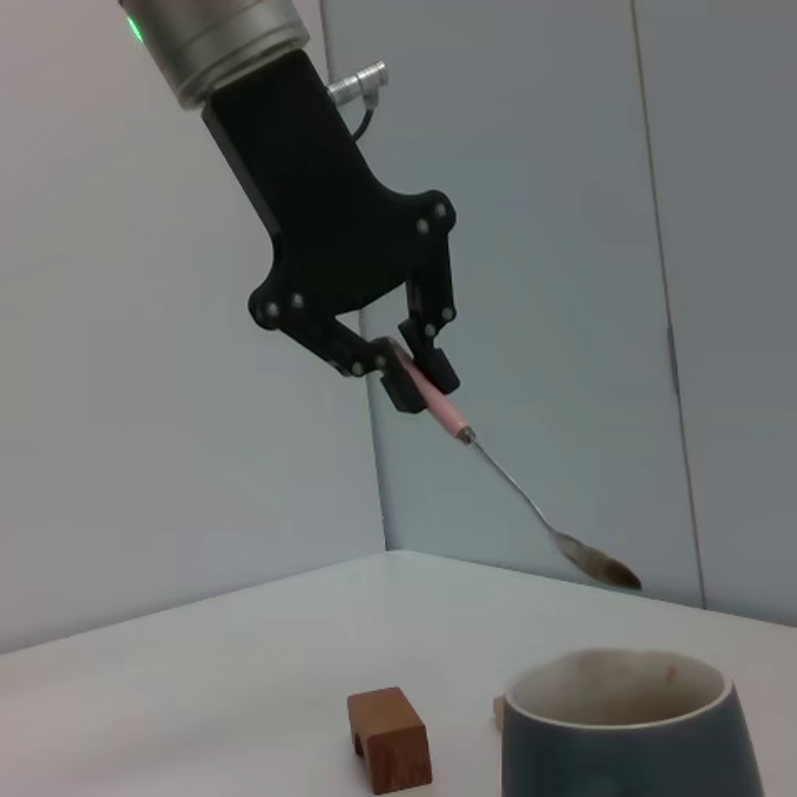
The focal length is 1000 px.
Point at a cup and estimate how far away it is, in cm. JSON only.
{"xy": [628, 733], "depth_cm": 32.1}
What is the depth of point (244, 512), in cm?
94.7
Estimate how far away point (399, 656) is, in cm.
69.3
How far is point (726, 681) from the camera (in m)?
0.351
